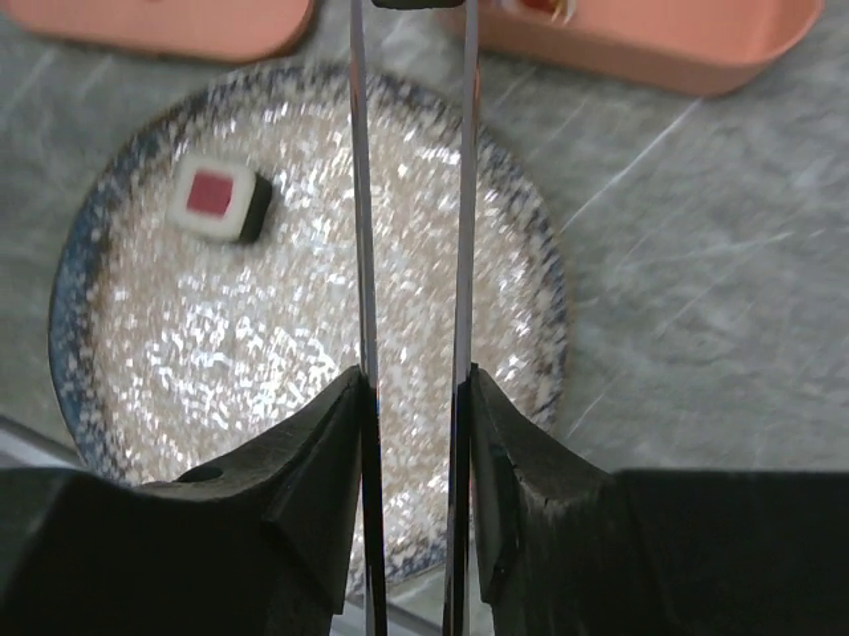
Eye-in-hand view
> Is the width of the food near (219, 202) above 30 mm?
yes
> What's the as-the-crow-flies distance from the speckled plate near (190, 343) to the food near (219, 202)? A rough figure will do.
80 mm
